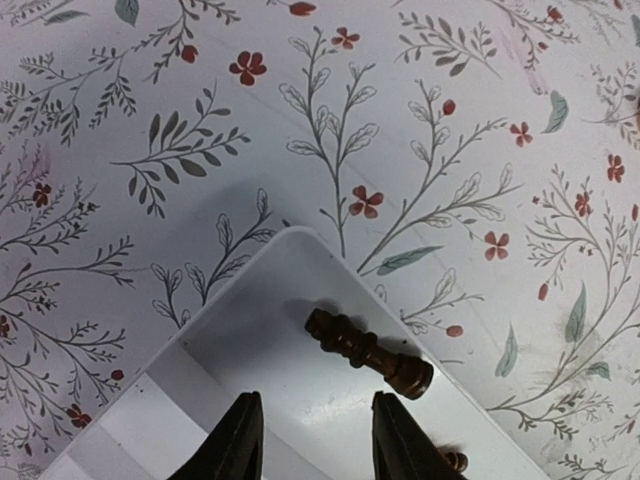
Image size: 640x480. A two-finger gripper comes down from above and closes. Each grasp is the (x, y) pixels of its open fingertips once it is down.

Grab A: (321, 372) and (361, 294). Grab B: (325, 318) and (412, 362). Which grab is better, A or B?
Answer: A

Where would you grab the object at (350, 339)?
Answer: [[342, 383], [391, 310]]

